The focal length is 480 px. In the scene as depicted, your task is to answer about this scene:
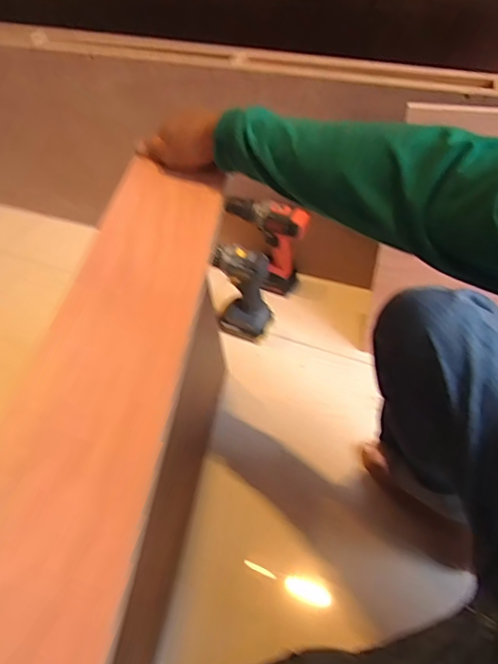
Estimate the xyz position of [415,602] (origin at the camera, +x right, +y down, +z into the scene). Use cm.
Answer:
(24.1, 38.7, 74.2)

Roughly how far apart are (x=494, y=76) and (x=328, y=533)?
2.606ft

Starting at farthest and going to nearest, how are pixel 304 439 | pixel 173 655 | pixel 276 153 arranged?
pixel 304 439
pixel 173 655
pixel 276 153

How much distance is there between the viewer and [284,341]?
103.8 cm

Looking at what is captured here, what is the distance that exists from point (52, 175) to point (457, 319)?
118.2 centimetres

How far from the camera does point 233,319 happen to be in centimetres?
103.0

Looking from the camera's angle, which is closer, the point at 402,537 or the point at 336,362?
the point at 402,537

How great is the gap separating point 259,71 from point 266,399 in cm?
61.2

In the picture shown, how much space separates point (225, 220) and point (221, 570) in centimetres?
66.5

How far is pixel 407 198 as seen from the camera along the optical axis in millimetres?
369

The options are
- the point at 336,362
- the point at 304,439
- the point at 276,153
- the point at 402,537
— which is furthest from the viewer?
the point at 336,362

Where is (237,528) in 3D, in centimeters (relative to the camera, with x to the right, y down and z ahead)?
(-1.9, 31.7, 82.1)

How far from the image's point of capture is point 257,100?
889mm

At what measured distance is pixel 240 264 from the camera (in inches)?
35.40

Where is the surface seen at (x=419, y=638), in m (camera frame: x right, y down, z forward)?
(0.167, 0.297, 0.505)

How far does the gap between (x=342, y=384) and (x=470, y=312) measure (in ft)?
1.649

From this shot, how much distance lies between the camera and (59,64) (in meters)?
0.952

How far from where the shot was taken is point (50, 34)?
37.94 inches

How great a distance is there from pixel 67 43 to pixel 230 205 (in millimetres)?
473

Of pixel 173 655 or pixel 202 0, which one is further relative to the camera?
pixel 202 0

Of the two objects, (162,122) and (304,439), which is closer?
(304,439)

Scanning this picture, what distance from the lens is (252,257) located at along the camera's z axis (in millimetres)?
925

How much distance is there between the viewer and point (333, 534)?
813 millimetres
